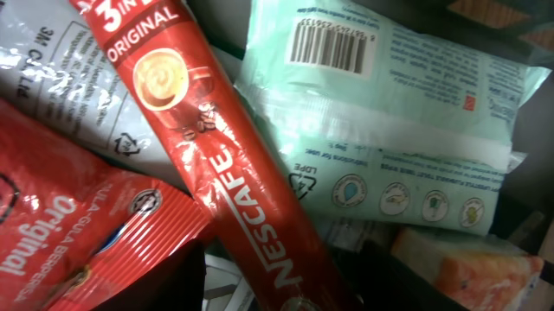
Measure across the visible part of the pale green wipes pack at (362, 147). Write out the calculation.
Physical size: about 6.8 cm
Edge pixels: (339, 215), (404, 28)
Apparent size = sqrt((404 - 339)^2 + (215 - 28)^2) = 198 px
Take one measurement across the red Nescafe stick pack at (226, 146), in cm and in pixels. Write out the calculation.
Physical size: about 2.6 cm
Edge pixels: (182, 175), (255, 129)
Apparent size = sqrt((255 - 182)^2 + (175 - 129)^2) = 86 px
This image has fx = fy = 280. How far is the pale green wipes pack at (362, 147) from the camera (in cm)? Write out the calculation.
Depth = focal length * physical size / apparent size = 280 * 6.8 / 198 = 9.6 cm
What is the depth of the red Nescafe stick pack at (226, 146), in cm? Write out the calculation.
Depth = focal length * physical size / apparent size = 280 * 2.6 / 86 = 8.5 cm
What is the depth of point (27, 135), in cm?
7.4
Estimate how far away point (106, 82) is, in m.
0.09
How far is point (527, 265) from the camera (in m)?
0.12
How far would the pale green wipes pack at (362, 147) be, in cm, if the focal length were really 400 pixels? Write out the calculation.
Depth = focal length * physical size / apparent size = 400 * 6.8 / 198 = 13.7 cm
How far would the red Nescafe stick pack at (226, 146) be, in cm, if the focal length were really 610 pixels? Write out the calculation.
Depth = focal length * physical size / apparent size = 610 * 2.6 / 86 = 18.4 cm
